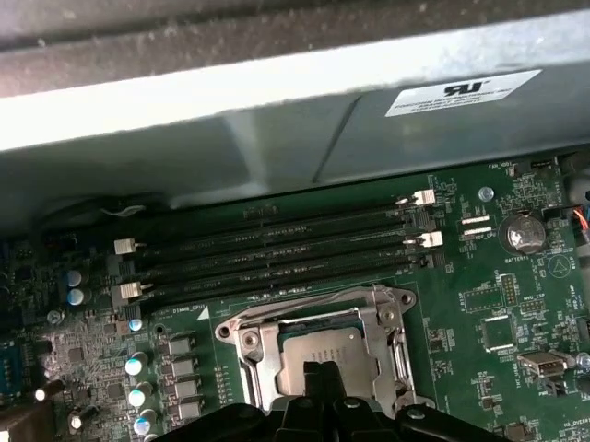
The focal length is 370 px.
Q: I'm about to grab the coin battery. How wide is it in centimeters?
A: Around 2.2 cm across.
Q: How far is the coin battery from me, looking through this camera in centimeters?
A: Somewhere near 18.5 cm.
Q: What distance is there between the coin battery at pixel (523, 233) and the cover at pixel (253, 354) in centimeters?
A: Looks like 15.0 cm.
